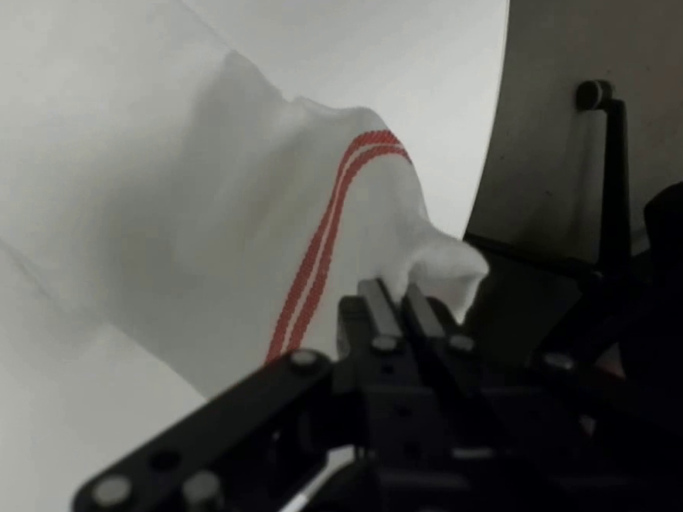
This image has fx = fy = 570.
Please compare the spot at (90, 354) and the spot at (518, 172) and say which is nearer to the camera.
the spot at (90, 354)
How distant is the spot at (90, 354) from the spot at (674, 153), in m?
approximately 1.51 m
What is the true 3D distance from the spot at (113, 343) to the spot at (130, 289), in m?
approximately 0.03 m
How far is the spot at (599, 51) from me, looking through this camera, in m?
approximately 1.31 m
